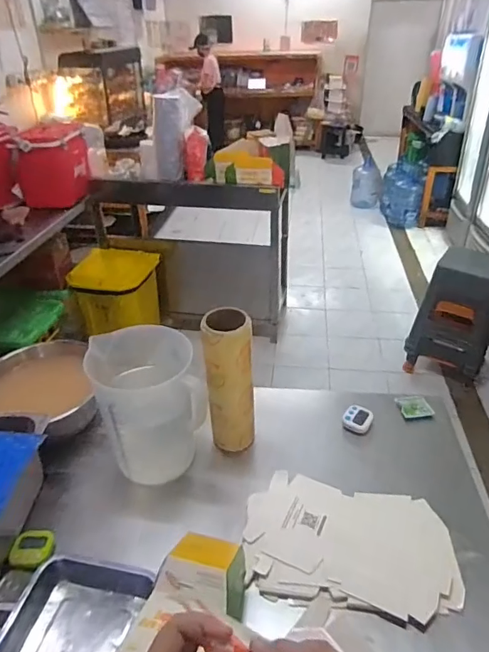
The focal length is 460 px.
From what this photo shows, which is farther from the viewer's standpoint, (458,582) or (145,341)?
(145,341)

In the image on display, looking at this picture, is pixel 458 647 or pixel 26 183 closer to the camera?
pixel 458 647

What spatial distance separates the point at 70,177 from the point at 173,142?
0.515 m

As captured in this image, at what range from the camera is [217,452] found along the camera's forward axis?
1006 millimetres

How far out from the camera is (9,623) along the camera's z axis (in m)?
0.687

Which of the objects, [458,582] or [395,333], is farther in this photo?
[395,333]

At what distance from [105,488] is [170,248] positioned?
1.913 meters

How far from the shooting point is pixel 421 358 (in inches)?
89.84

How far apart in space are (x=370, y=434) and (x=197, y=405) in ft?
1.315

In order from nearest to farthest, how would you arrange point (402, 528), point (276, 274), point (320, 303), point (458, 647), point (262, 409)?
point (458, 647) < point (402, 528) < point (262, 409) < point (276, 274) < point (320, 303)

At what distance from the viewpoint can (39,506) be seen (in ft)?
2.939

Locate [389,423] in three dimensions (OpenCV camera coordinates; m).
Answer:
(0.325, 0.216, 1.038)

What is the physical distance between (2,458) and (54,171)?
167.6cm

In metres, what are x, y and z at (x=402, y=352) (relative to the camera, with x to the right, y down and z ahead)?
(0.821, 0.132, 2.370)

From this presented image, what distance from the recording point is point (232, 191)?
2215 mm

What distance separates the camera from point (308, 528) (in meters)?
0.835

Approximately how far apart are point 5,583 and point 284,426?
58.1 centimetres

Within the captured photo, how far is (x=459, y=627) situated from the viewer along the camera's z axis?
0.699m

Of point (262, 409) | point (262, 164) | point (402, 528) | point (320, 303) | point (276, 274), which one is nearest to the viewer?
point (402, 528)

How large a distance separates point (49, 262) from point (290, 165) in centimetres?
123.4

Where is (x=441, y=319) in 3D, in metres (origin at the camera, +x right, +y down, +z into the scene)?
(0.944, -0.036, 2.184)

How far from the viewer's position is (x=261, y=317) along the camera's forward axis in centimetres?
240.9

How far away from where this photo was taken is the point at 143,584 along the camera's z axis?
29.43 inches
